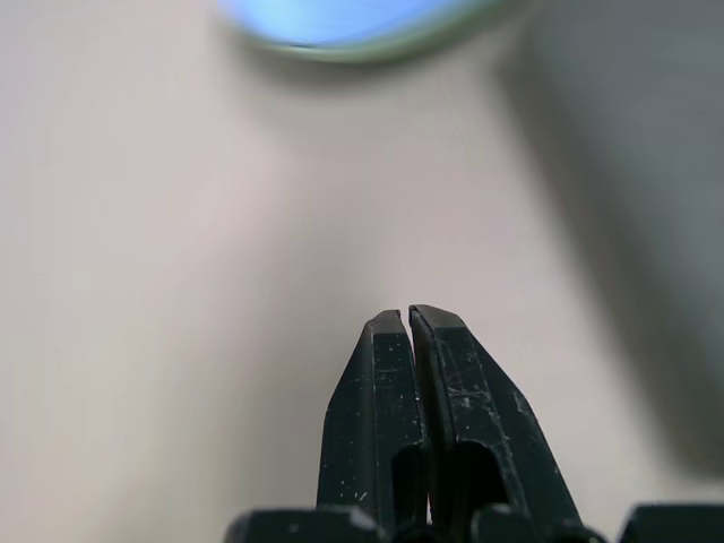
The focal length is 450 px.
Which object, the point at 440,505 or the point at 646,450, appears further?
the point at 646,450

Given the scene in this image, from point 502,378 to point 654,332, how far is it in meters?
0.086

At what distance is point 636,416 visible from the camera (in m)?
0.126

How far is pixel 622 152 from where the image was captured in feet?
0.458

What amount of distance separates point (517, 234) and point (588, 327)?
0.038 m

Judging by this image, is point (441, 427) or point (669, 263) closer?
point (441, 427)

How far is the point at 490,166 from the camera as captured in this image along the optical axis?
0.162 metres

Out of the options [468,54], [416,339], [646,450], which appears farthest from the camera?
[468,54]

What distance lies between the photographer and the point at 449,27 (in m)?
0.180

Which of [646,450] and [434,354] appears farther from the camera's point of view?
[646,450]

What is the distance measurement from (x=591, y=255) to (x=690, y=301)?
0.029 m

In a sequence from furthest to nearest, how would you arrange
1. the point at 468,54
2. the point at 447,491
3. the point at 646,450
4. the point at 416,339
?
1. the point at 468,54
2. the point at 646,450
3. the point at 416,339
4. the point at 447,491

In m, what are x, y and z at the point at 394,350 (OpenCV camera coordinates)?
(0.005, 0.013, 0.077)

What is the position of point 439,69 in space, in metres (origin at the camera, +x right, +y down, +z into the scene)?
(0.031, -0.082, 0.179)

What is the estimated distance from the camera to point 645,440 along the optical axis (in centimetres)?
12.4

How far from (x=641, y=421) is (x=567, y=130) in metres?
0.094

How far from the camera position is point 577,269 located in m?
0.140

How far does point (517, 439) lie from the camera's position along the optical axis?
61 millimetres

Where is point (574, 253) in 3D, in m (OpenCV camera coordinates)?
(0.067, -0.006, 0.142)

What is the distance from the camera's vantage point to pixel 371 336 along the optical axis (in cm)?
8.1

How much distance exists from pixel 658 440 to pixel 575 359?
0.098 ft

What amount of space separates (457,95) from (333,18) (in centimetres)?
7.3

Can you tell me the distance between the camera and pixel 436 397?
0.069 m
